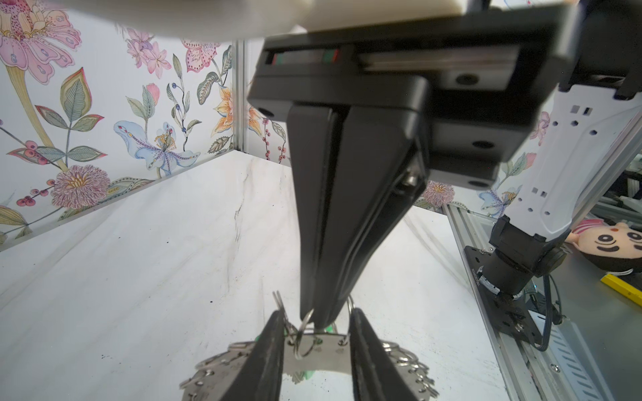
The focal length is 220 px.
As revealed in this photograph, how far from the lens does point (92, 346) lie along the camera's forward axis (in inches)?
9.78

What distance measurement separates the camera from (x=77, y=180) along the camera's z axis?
421mm

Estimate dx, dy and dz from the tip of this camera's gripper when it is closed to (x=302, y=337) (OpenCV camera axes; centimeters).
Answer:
(-0.6, 0.6, 0.2)

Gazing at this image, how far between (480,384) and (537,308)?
224 mm

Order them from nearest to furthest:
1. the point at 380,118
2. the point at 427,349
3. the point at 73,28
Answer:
the point at 380,118, the point at 427,349, the point at 73,28

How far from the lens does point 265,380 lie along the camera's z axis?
6.5cm

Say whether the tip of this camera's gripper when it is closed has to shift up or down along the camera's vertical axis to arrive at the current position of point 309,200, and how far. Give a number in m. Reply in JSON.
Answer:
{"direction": "up", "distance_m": 0.049}

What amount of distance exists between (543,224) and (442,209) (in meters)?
0.390

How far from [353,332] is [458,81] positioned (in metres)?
0.091

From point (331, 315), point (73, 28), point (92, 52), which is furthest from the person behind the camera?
point (92, 52)

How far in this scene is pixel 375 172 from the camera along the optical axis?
69 mm

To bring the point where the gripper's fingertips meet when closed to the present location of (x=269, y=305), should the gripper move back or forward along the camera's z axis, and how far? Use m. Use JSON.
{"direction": "forward", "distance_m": 0.229}

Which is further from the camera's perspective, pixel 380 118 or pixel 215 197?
pixel 215 197

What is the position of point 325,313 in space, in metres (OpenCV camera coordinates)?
(0.003, 0.042, 0.086)

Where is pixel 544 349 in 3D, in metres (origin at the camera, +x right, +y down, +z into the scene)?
(0.322, 0.204, 0.318)

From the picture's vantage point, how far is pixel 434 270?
0.445 m

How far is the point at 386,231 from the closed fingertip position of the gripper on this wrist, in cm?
5.0

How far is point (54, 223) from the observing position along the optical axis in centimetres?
40.5

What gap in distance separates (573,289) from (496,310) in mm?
251

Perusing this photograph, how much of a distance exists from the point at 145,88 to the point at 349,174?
60.7cm

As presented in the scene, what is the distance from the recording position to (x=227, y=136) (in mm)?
787

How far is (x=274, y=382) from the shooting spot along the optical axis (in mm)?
80

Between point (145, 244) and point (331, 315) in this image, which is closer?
point (331, 315)

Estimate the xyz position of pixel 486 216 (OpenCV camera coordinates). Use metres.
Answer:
(0.516, 0.061, 0.685)

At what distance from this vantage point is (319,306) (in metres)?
0.086

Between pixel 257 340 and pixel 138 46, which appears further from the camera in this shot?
pixel 138 46

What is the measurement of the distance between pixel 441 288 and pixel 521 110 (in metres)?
0.421
